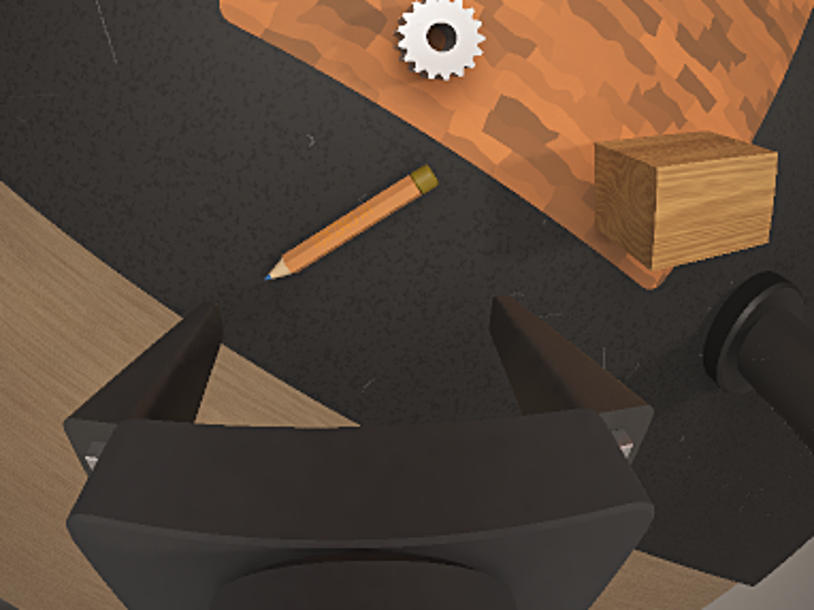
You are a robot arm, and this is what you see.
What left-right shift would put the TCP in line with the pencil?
1 mm to the right
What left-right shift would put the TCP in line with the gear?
26 mm to the right
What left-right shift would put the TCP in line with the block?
131 mm to the right
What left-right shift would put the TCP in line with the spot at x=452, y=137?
44 mm to the right
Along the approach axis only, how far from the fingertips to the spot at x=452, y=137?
69 mm
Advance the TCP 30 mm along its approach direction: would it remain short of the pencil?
Yes
